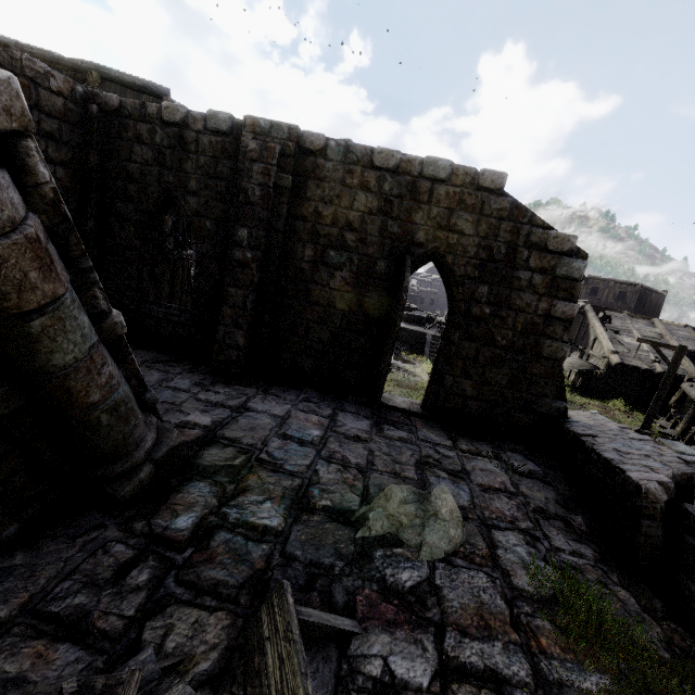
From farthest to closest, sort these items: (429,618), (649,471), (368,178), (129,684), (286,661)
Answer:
(368,178) > (649,471) > (429,618) > (286,661) > (129,684)

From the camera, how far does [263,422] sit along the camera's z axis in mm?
6922

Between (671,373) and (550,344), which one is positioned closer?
(550,344)

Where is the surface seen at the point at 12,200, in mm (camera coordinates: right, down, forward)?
(-2322, -1020, 2408)

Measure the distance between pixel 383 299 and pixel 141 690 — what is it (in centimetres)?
750

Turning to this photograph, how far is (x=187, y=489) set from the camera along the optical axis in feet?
15.7

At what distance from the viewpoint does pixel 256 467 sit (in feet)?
18.2

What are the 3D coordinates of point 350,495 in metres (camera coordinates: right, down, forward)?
(0.04, 2.29, 5.38)

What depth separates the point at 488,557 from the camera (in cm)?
476

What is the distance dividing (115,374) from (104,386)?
19 cm

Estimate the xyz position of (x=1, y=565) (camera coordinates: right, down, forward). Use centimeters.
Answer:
(-332, 209, 334)

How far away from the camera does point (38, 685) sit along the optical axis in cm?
260

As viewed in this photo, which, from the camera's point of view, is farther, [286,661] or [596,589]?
[596,589]

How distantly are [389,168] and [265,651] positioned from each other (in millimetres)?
8388

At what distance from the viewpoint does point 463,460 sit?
7266 mm

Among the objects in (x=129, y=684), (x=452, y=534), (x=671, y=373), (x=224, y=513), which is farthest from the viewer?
(x=671, y=373)

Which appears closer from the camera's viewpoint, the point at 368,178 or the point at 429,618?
the point at 429,618

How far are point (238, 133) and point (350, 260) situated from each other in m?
3.94

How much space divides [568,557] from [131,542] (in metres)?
5.85

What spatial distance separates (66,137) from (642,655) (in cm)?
1345

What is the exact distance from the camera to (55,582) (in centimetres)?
330

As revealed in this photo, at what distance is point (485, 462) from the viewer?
7.44 m

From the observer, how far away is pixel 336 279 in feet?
28.2
